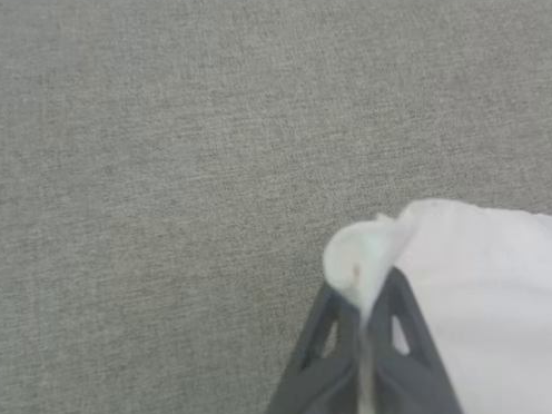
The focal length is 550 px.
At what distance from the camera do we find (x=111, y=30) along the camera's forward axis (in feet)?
0.802

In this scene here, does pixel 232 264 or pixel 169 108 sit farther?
pixel 169 108

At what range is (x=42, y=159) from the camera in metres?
0.221

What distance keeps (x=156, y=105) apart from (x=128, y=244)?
0.188ft

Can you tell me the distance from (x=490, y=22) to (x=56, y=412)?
22.4 cm

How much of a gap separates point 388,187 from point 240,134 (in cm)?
6.0

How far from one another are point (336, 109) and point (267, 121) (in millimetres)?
27

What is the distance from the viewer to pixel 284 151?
21.4 centimetres

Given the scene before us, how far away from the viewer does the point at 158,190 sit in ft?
0.693

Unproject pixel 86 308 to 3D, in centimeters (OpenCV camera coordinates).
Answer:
(-6.2, 3.4, 19.6)

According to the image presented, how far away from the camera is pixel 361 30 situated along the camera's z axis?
236 millimetres

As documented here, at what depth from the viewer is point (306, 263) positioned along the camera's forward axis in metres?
0.195

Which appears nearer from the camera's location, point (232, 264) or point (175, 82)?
point (232, 264)

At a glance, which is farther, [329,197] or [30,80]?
[30,80]

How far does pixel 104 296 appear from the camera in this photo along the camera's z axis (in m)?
0.197

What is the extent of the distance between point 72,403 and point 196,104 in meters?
0.115

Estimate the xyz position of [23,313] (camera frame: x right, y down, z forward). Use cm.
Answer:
(-8.2, 3.5, 19.8)

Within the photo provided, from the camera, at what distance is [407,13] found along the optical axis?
238mm

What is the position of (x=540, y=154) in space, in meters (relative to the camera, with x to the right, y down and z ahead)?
(0.104, -0.022, 0.204)

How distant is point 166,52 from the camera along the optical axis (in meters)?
0.238

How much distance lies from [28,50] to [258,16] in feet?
0.300
